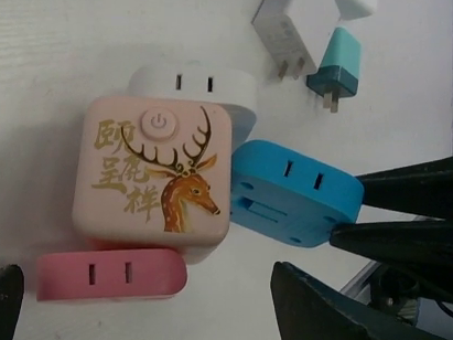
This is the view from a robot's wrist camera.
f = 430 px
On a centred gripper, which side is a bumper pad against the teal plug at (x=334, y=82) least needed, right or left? Left
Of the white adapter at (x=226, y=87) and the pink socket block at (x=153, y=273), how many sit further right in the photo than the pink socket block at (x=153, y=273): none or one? One
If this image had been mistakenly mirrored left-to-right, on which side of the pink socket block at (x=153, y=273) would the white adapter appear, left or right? Left
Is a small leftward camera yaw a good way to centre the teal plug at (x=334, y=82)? No
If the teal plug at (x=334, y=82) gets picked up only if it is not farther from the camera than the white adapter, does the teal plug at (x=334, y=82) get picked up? No
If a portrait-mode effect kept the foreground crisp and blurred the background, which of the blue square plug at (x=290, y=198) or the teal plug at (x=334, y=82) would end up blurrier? The teal plug
